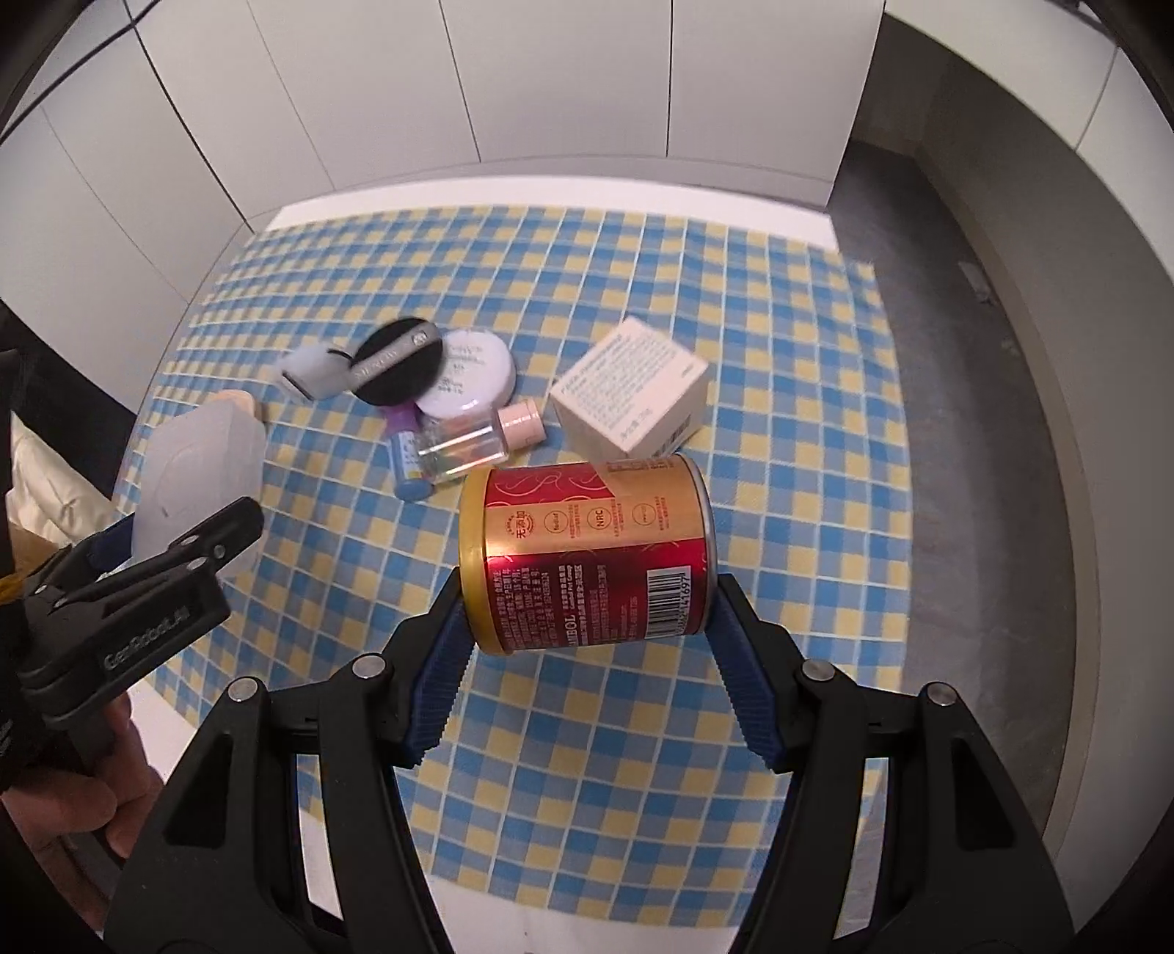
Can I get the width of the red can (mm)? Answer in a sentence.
The width across the red can works out to 60 millimeters.

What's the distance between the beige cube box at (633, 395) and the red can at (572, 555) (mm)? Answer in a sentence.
As the crow flies, the beige cube box at (633, 395) to the red can at (572, 555) is 87 millimeters.

